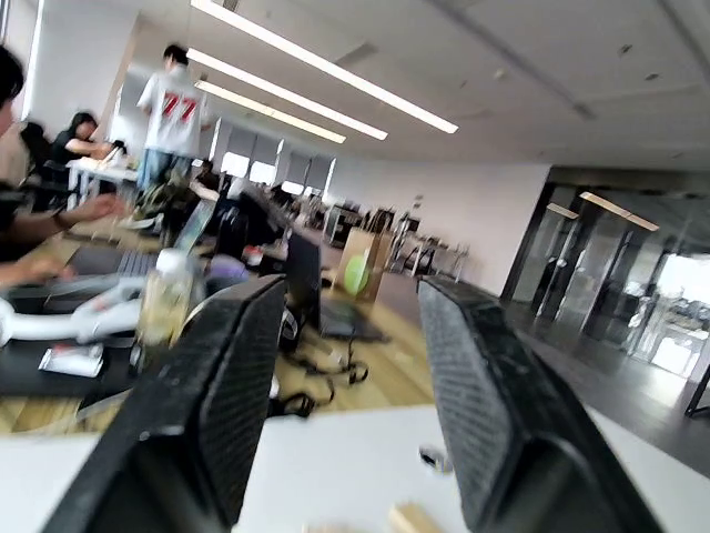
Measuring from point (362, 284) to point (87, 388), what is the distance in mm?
1032

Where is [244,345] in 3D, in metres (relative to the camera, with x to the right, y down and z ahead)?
(-0.022, 0.014, 0.068)

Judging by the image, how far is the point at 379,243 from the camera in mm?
1397

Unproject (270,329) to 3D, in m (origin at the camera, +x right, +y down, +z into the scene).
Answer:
(-0.021, 0.013, 0.084)

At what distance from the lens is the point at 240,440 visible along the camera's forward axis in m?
0.066

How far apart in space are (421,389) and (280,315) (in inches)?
29.28

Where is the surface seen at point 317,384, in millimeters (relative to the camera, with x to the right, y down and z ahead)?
(-72, 217, 673)

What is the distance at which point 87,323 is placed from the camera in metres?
0.542

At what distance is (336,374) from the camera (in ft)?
2.395

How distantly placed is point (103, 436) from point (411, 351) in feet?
3.208

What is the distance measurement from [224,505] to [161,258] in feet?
1.812

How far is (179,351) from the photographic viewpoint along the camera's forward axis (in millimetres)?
63

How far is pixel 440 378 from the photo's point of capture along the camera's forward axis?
0.080m

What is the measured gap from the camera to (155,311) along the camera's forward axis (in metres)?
0.525

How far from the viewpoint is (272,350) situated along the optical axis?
86 millimetres

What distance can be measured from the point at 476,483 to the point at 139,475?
0.056 metres

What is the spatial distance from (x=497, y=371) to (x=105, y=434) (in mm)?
63

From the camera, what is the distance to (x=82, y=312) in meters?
0.557
